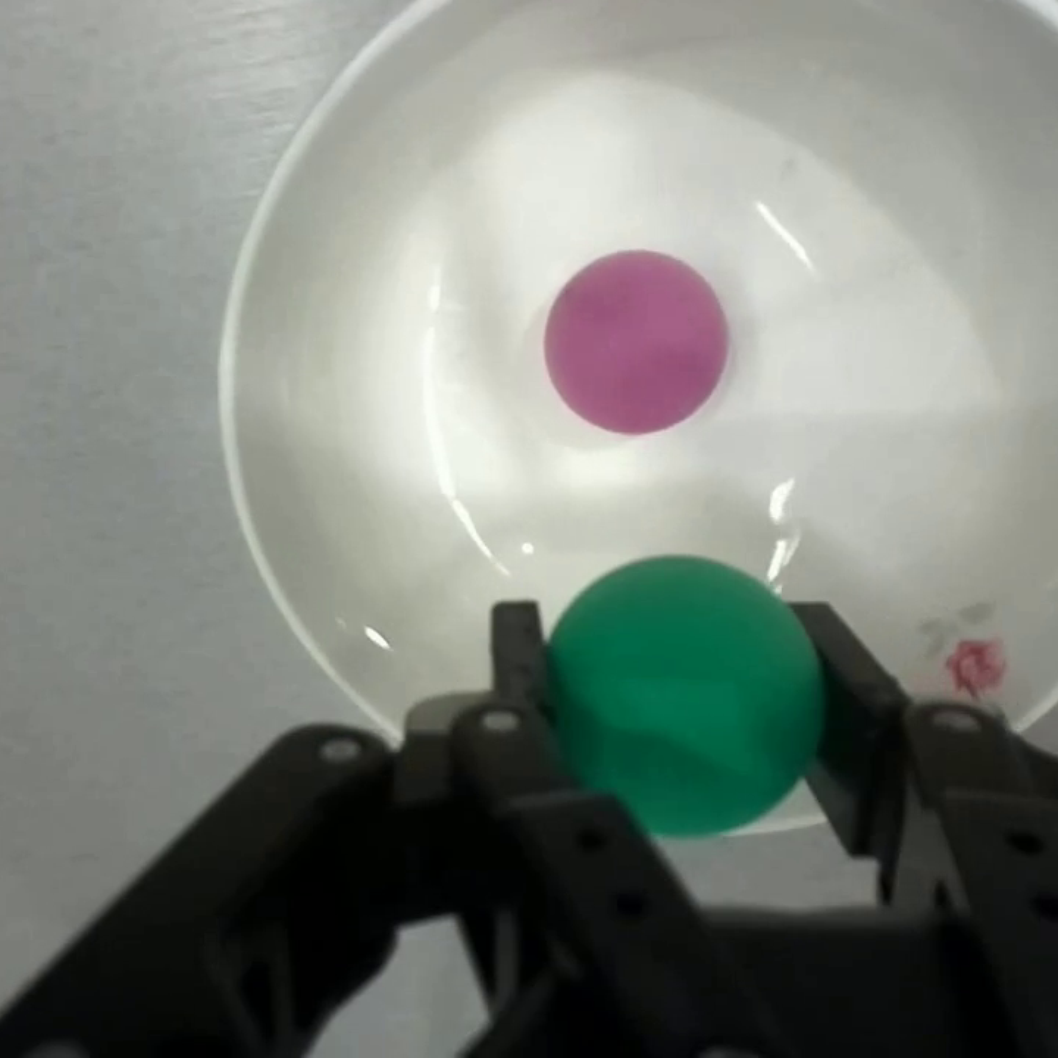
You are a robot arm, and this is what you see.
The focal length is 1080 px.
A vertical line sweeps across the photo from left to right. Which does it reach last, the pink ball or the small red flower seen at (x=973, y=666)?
the small red flower
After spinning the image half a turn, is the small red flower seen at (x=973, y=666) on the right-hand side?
no
